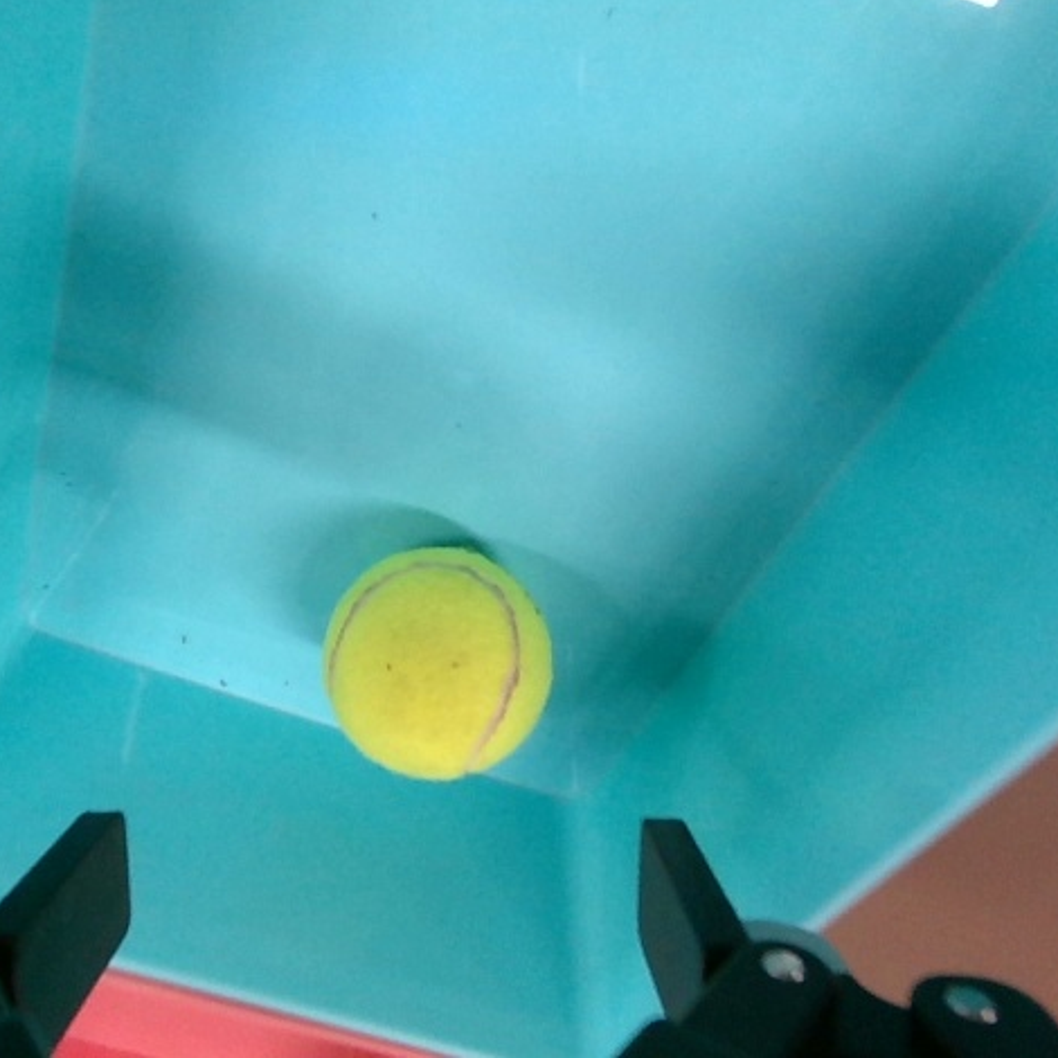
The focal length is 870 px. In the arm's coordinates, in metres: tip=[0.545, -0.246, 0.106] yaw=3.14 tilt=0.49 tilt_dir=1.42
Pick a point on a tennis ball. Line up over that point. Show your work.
Tennis ball: at (435, 651)
Where the gripper would land: (424, 596)
Offset right in the picture ≈ 0.004 m
Offset up in the picture ≈ -0.009 m
Picture right, in the arm's axes = (cos(yaw), sin(yaw)) = (cos(3.14), sin(3.14)) = (-1.000, 0.002)
Picture up, in the arm's axes = (-sin(yaw), cos(yaw)) = (-0.002, -1.000)
Move = offset right × picture right + offset up × picture up = 0.004 × (-1.000, 0.002) + (-0.009) × (-0.002, -1.000) = (-0.004, 0.009) m
New position = tip + move = (0.545, -0.246) + (-0.004, 0.009) = (0.541, -0.237) m
Length of the move = √((-0.004)² + 0.009²) = 0.010 m
Lined up already (within 0.02 m)? 0.010 < 0.02, so yes
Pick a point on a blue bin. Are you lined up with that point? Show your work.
Blue bin: at (160, 302)
Where the gripper would land: (424, 596)
Offset right in the picture ≈ -0.069 m
Offset up in the picture ≈ 0.063 m
Picture right, in the arm's axes = (cos(yaw), sin(yaw)) = (cos(3.14), sin(3.14)) = (-1.000, 0.002)
Picture up, in the arm's axes = (-sin(yaw), cos(yaw)) = (-0.002, -1.000)
Move = offset right × picture right + offset up × picture up = -0.069 × (-1.000, 0.002) + 0.063 × (-0.002, -1.000) = (0.069, -0.063) m
New position = tip + move = (0.545, -0.246) + (0.069, -0.063) = (0.614, -0.309) m
Length of the move = √(0.069² + (-0.063)²) = 0.093 m
Lined up (within 0.02 m)? 0.093 ≥ 0.02, so no
